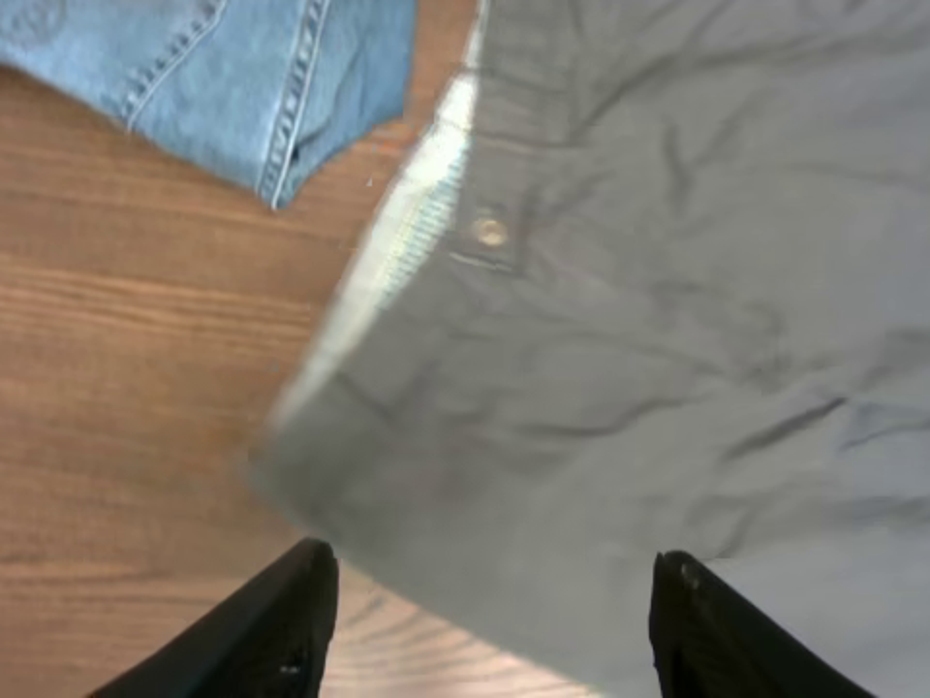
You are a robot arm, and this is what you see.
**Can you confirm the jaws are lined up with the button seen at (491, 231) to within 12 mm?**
no

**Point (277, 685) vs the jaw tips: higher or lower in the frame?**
In the frame, point (277, 685) appears lower than the jaw tips.

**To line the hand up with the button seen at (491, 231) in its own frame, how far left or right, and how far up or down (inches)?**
To center the button seen at (491, 231) on the tool axis, the gripper moves 0.2 in to the left and 1.0 in down.

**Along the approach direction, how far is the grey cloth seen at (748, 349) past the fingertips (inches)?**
Estimated 10.6 in.

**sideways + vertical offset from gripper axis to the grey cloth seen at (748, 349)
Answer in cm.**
The gripper should go 15.1 cm to the right and 9.4 cm down.

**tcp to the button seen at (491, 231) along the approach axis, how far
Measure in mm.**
The button seen at (491, 231) is 285 mm ahead.

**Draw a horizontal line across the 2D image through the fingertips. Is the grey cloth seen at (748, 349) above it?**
Yes.

